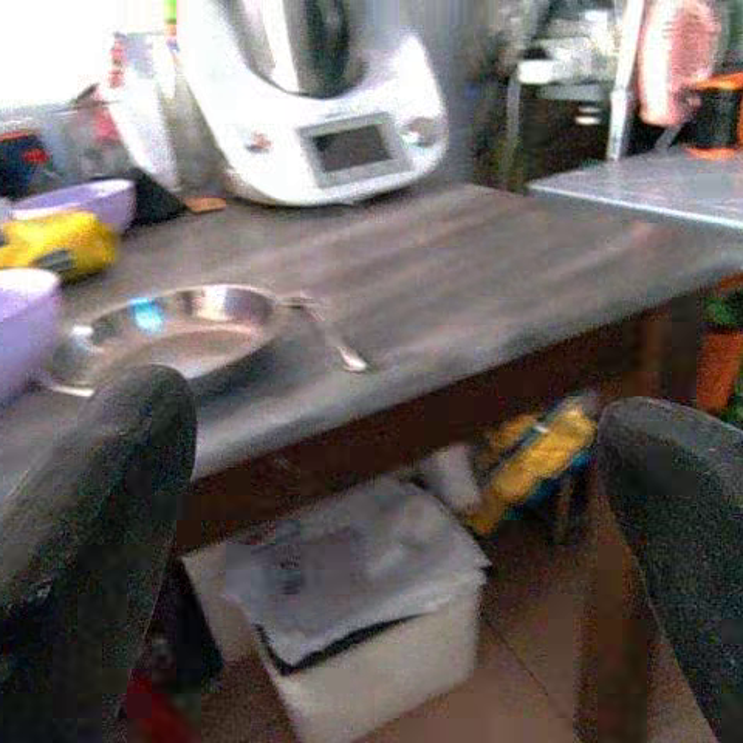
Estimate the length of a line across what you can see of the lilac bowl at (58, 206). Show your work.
True size: about 14.3 cm
Edges: (13, 206), (133, 206)
Apparent size = 133 - 13 = 120 px
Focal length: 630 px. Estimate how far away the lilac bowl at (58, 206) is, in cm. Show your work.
Distance from the camera = focal length * true size / apparent size = 630 * 14.3 / 120 = 75.1 cm
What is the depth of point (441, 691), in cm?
95.5
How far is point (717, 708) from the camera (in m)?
0.074
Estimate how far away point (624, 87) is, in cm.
77.5
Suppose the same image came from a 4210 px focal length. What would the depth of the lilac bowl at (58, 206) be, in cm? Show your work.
Distance from the camera = focal length * true size / apparent size = 4210 * 14.3 / 120 = 501.7 cm
